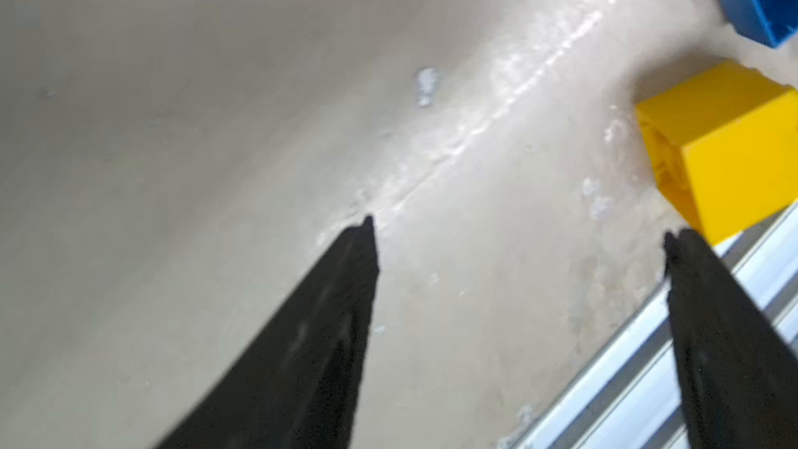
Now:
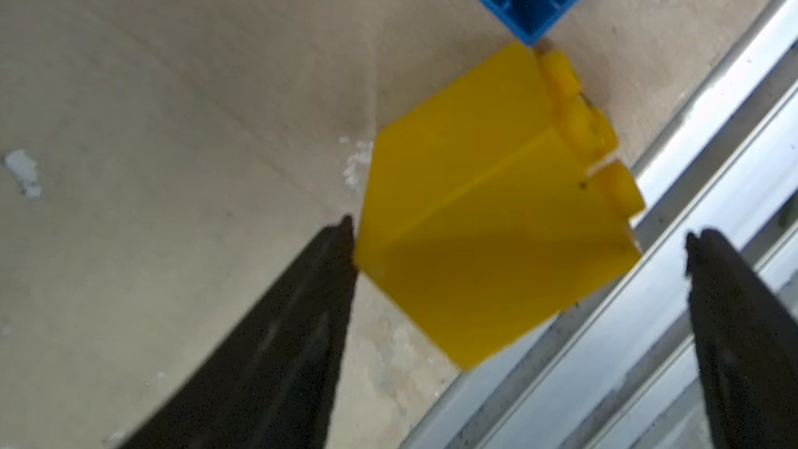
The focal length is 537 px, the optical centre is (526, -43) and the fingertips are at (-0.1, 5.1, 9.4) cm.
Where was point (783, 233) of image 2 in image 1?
out of view
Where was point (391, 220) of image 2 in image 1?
[689, 135]
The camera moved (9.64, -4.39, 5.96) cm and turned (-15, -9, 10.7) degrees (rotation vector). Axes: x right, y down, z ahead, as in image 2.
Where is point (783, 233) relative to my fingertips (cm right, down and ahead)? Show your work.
Same point in image 1: out of view, so can't triangulate
Depth by eye ≈ 13.3 cm
Right of the camera ≈ 6.4 cm
Down from the camera ≈ 6.4 cm
Offset = (right, down, depth) − fingertips = (6.4, 6.4, 13.3) − (-0.1, 5.1, 9.4) = (6.5, 1.3, 3.9) cm
Is that point where the fingertips would close? no
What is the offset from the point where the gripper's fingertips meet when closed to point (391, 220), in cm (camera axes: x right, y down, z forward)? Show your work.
Same point in image 1: (689, 135)
Lens distortion: small
With the camera's turn undone = (689, 135) rotated by (15, 9, -10.7) degrees = (795, -46)
Parallax in x = 795 − 391 = 404 px
Pixels from centre = 795 − 526 = 269 px
Depth = (focal length × move right − pixels from centre × move ahead) ÷ parallax = (537 × 9.64 − 269 × 5.96) ÷ 404 = (5176.68 − 1603.24) ÷ 404 = 3573.44 ÷ 404 = 8.8 cm
Right of the camera ≈ -2.2 cm
Down from the camera ≈ 4.1 cm
Offset = (right, down, depth) − fingertips = (-2.2, 4.1, 8.8) − (-0.1, 5.1, 9.4) = (-2.1, -1.0, -0.6) cm
Is that point where the fingertips would close? maybe
